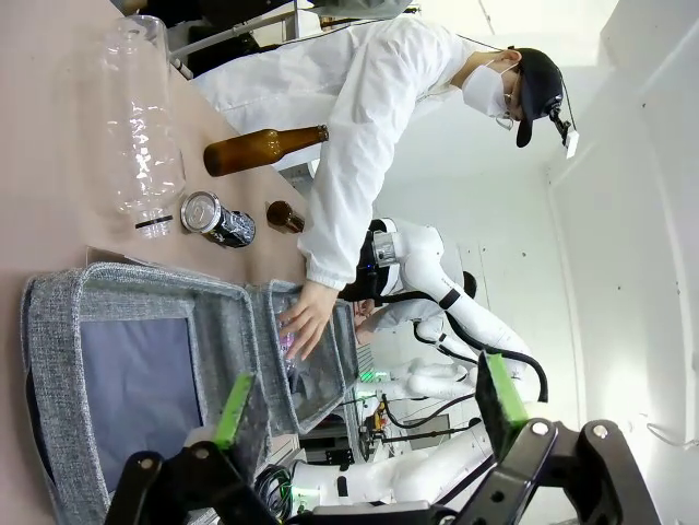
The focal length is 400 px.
Is point (237, 67) nearer the camera than point (26, 207), or is it the reverse?
point (26, 207)
Please give distance of point (237, 67) from point (483, 504). Report lengths in feet.
2.6
What is the distance between point (541, 276) and point (556, 259), measured point to point, in feet?
0.7
